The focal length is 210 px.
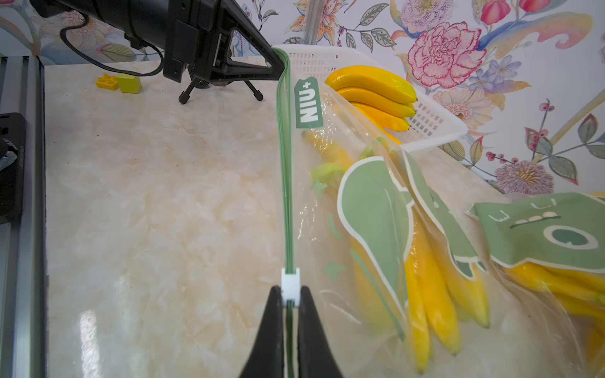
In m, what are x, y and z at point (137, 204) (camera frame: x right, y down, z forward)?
(-0.211, 0.030, 0.283)

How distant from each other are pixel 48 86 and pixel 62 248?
13.80 inches

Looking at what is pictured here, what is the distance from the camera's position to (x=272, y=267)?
265 millimetres

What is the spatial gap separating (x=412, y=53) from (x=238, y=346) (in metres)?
0.676

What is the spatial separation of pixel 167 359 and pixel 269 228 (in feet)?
0.526

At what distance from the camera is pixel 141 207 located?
0.282m

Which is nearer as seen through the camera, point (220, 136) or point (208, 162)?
point (208, 162)

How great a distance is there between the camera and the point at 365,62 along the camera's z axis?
54.6cm

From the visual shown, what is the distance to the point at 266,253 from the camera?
27.5 cm

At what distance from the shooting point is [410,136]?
1.507ft

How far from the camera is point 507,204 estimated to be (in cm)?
36.3

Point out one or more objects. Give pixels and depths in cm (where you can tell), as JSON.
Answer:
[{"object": "white slider", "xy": [290, 282], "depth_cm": 9.0}, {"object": "strip", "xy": [284, 170]}, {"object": "yellow banana", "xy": [435, 294]}]

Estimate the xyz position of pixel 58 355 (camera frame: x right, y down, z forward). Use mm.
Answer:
(-204, 140, 182)

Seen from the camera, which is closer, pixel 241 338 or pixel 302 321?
pixel 302 321

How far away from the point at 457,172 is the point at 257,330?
507 millimetres

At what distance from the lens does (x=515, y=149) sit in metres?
0.450

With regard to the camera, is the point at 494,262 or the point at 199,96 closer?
the point at 494,262

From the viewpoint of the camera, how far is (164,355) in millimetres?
195
